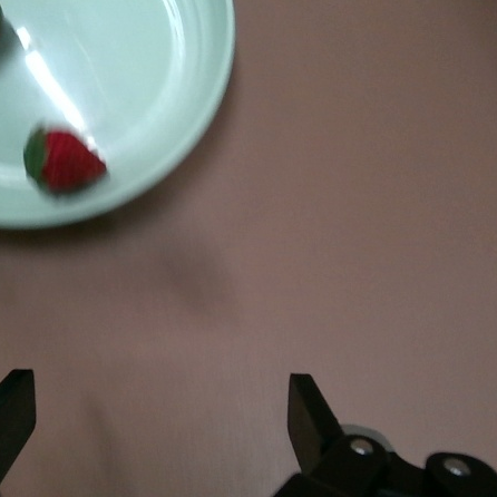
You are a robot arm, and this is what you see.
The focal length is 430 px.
the depth at the strawberry @ (x=58, y=162)?
1. 0.29m
2. 0.19m
Answer:
2. 0.19m
Looking at the gripper, is the strawberry @ (x=58, y=162) off to its left or its right?
1. right
2. left
Answer:
2. left
